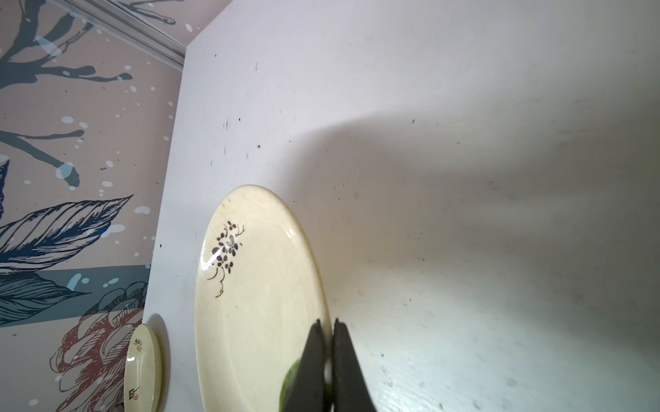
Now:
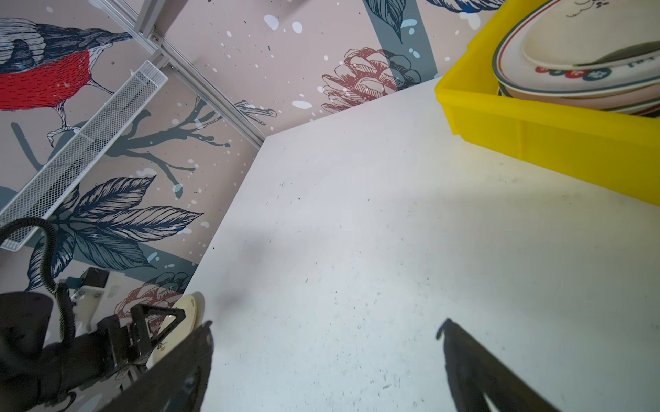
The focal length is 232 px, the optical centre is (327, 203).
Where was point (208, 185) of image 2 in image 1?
[120, 151]
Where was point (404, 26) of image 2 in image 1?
out of view
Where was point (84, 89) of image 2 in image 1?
out of view
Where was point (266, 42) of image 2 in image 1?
out of view
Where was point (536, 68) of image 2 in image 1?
out of view
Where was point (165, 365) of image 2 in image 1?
on the gripper
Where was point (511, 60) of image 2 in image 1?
out of view
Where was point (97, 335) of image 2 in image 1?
out of view
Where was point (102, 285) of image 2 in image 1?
out of view
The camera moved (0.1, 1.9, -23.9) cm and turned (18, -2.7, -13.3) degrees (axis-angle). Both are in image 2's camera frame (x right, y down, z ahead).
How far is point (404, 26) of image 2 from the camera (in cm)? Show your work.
Same point in image 1: out of view, so can't triangulate
Depth by eye: about 43.2 cm
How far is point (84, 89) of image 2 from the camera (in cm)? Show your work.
Same point in image 1: out of view, so can't triangulate
Depth by eye: about 55.5 cm
